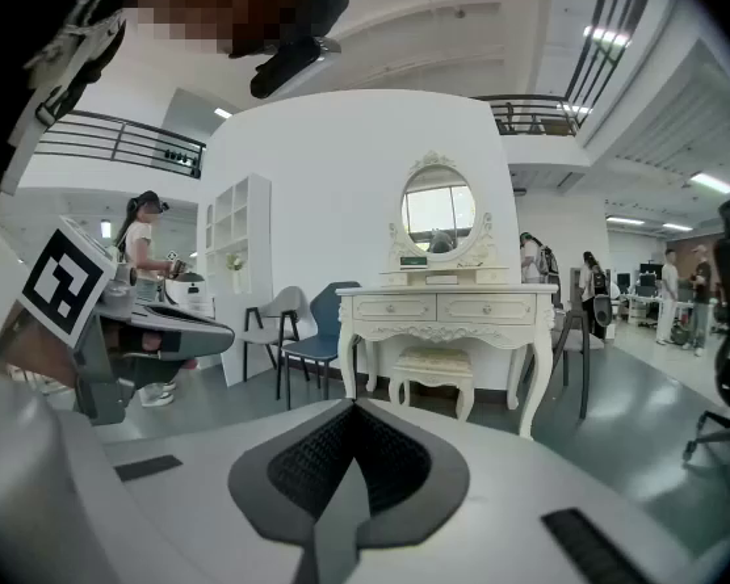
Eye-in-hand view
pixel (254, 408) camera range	105.1 cm
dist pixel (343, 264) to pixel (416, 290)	69.3 cm
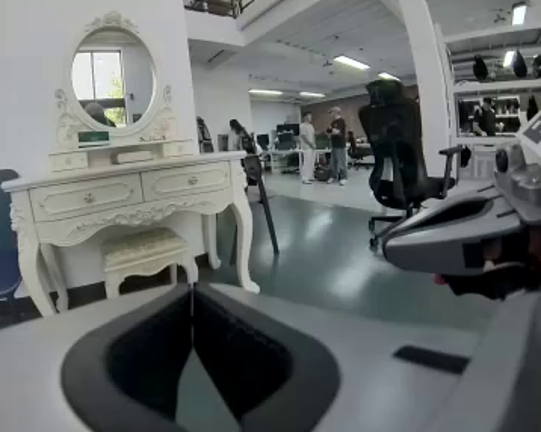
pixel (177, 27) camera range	92.9 cm
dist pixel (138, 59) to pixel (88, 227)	89.6 cm
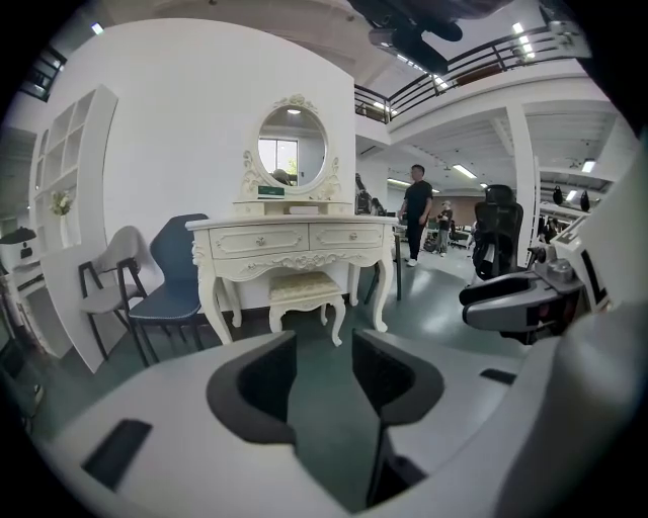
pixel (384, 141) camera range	230.2 cm
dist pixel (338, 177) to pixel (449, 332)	136.3 cm
